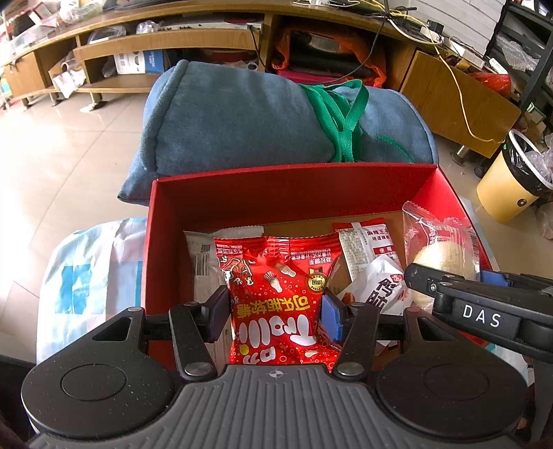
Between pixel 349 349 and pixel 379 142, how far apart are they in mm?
272

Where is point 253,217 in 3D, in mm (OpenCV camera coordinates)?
(-22, -15, 250)

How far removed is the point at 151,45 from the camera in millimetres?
551

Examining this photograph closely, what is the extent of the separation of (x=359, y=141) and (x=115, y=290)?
30.3 cm

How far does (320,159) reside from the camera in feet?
0.852

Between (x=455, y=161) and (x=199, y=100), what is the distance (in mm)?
1006

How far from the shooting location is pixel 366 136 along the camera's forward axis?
0.279 metres

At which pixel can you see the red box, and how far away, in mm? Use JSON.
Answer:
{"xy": [276, 186], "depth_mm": 224}

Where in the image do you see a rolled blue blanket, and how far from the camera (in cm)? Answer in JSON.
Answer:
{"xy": [241, 117], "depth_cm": 22.5}

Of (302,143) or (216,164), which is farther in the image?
(302,143)

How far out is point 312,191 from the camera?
0.236 metres

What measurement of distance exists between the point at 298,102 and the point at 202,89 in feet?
0.360

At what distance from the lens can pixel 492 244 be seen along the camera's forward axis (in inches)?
25.35

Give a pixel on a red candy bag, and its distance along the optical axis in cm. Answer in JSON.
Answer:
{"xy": [276, 294], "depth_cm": 14.2}

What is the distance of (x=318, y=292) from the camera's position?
0.455 feet

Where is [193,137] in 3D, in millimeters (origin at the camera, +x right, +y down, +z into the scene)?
(-72, -83, 205)

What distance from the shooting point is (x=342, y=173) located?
0.224m

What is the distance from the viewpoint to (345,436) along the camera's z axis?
3.7 cm

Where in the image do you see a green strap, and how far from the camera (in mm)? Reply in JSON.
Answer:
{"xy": [341, 117], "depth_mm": 273}

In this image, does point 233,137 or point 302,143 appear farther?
point 302,143

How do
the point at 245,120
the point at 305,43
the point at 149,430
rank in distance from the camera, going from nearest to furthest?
the point at 149,430 < the point at 245,120 < the point at 305,43
